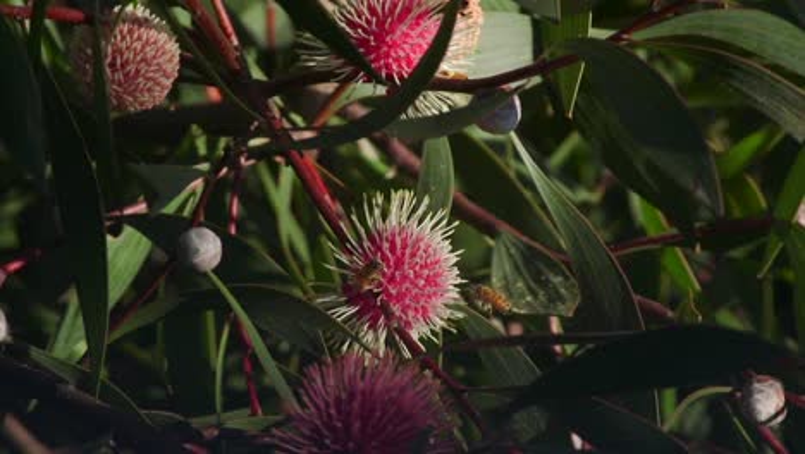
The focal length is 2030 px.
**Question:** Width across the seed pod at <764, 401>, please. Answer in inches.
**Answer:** 0.5in.

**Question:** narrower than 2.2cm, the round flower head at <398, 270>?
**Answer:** No.

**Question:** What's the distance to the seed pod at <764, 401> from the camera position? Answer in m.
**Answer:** 0.587m.

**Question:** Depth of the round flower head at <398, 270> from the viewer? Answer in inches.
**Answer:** 24.0in.

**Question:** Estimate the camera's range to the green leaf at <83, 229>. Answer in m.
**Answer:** 0.565m.

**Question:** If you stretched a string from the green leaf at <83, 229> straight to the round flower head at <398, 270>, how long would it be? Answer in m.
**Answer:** 0.099m.

